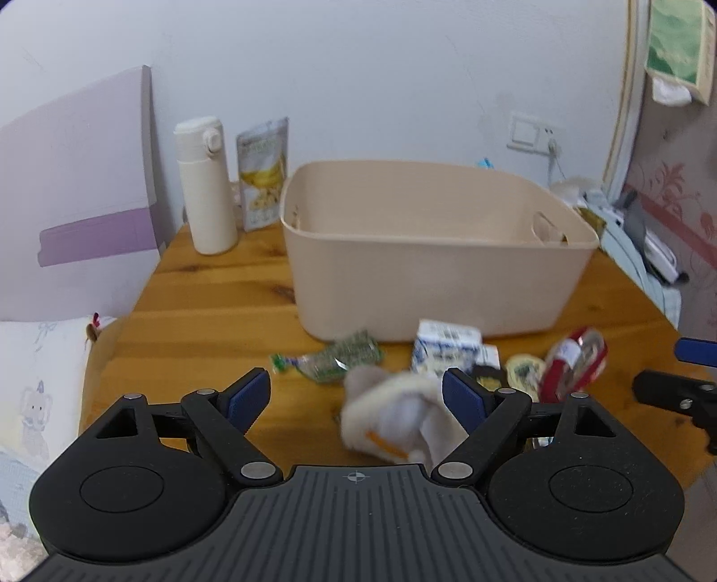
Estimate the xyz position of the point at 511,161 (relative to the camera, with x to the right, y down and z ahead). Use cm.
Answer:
(38.5, -33.0, 72.3)

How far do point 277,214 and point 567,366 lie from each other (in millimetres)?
443

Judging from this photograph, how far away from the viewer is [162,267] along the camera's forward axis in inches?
15.93

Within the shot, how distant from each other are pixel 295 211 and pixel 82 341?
0.642 m

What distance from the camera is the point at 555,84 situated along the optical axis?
0.598 meters

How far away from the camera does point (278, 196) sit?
0.493m

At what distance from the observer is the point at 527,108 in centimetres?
63.8

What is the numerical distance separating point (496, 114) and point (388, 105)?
0.261m

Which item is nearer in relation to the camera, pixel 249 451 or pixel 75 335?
pixel 249 451

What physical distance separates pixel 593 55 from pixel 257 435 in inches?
41.86

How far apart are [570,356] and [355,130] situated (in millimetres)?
587

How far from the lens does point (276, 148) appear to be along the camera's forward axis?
0.454 metres

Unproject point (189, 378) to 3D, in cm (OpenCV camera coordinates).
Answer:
(-15.1, 7.7, 26.9)

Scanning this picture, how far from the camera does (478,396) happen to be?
0.351 feet

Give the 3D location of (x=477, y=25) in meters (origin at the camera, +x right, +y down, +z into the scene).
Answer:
(0.259, -0.575, 0.508)

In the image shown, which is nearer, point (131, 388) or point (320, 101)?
point (131, 388)

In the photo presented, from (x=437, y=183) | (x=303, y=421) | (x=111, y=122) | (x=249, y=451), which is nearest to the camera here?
(x=249, y=451)

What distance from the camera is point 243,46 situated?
1.603ft

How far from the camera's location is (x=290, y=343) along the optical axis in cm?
31.2

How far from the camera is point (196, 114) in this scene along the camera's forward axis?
555mm

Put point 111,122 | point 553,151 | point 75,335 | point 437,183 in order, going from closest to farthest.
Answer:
point 437,183 < point 111,122 < point 75,335 < point 553,151

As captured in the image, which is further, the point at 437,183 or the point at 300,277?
the point at 437,183

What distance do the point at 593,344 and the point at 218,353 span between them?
0.355 meters
